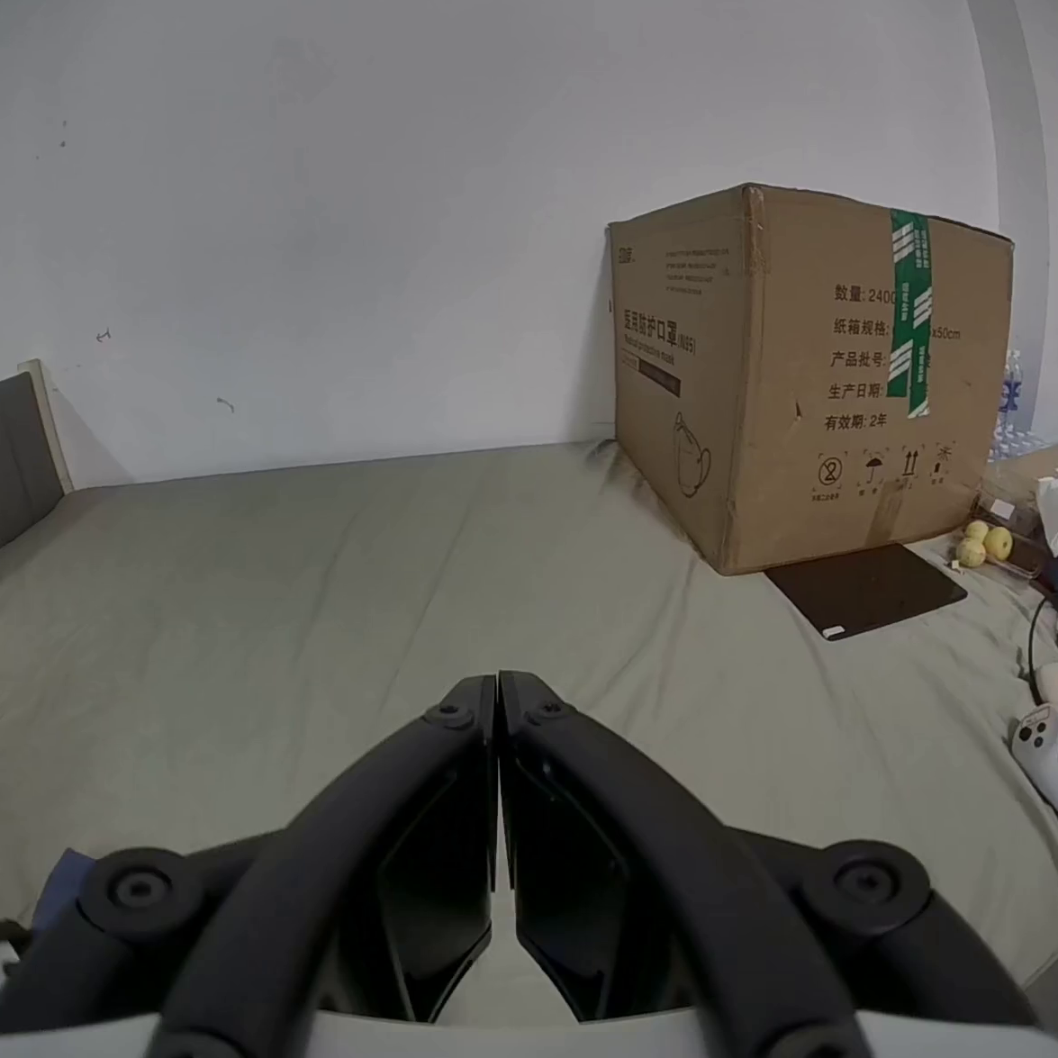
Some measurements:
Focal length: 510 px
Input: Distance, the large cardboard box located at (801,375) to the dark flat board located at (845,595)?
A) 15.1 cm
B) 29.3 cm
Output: B
